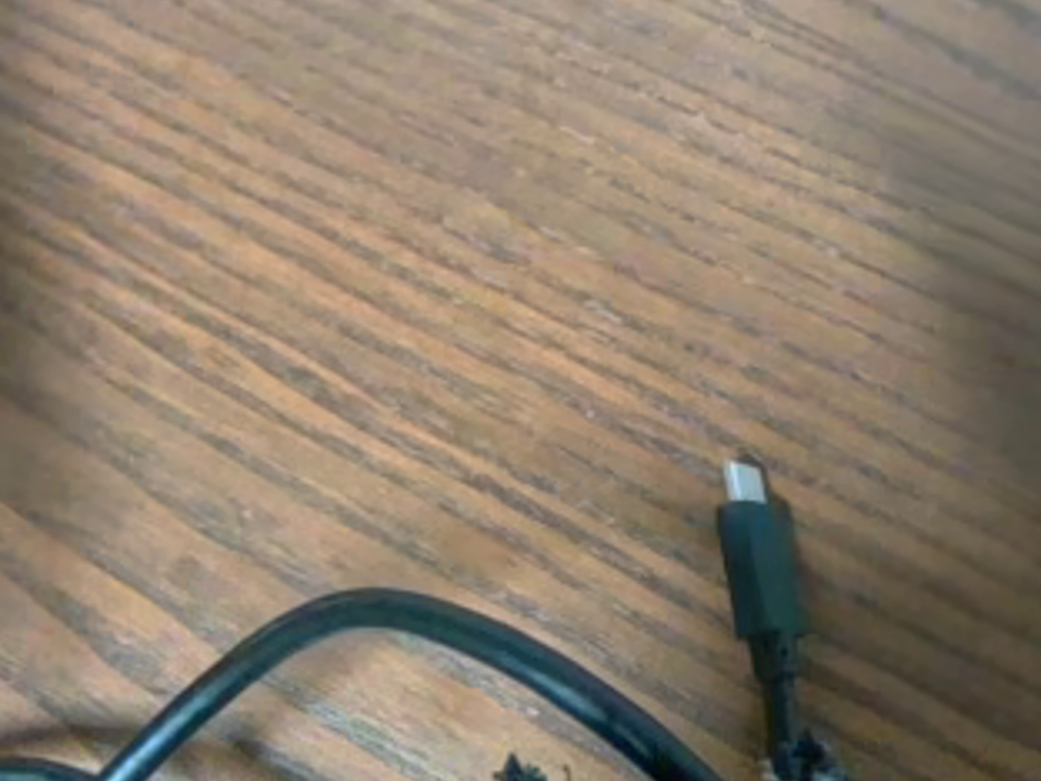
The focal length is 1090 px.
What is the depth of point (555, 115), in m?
0.189
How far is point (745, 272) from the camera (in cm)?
18.3
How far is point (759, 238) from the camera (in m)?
0.185
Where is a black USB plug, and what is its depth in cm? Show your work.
Position in the image: (752, 515)
Opposite edges: (743, 458), (791, 741)
Size in pixels = √((791 - 743)² + (741 - 458)²) = 287 px
Physical size ≈ 4.4 cm
Distance from the camera = focal length · physical size / size in pixels = 1090 · 4.4 / 287 = 16.7 cm
